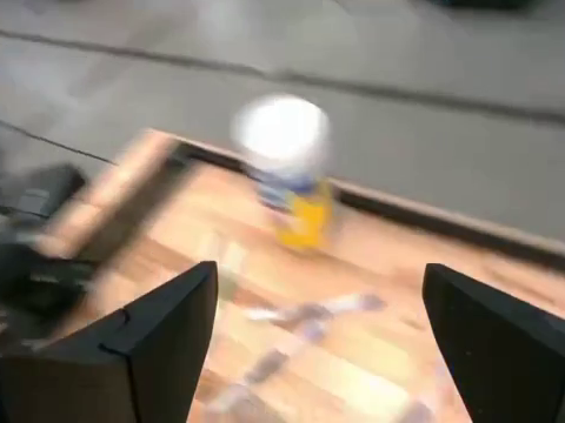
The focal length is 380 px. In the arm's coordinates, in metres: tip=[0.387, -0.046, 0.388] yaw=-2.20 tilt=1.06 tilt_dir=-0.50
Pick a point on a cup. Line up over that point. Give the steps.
Cup: at (287, 160)
Going straight down, the gripper lands: below the image
Offset right in the image ~ -0.055 m
Offset up in the image ~ 0.271 m
Image right, in the arm's axes = (cos(yaw), sin(yaw)) = (cos(-2.20), sin(-2.20)) = (-0.589, -0.808)
Image up, in the arm's axes = (-sin(yaw), cos(yaw)) = (0.808, -0.589)
Move = offset right * image right + offset up * image up = -0.055 * (-0.589, -0.808) + 0.271 * (0.808, -0.589) = (0.251, -0.115) m
New position = tip + move = (0.387, -0.046) + (0.251, -0.115) = (0.638, -0.161) m
Length of the move = sqrt(0.251**2 + (-0.115)**2) = 0.276 m
Lined up before the move (within 0.02 m)? 0.276 >= 0.02, so no
